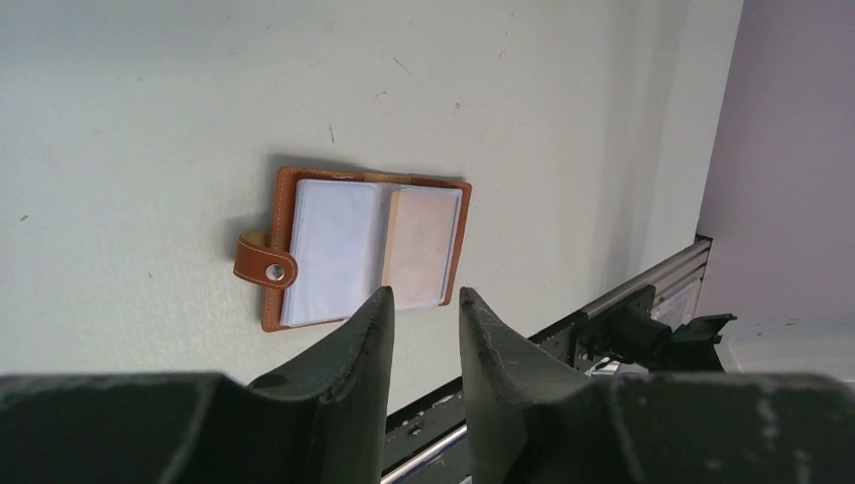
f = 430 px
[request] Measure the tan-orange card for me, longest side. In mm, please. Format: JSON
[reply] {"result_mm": 94}
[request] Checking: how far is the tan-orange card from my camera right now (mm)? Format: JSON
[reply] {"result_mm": 327}
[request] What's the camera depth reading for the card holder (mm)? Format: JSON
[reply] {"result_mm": 296}
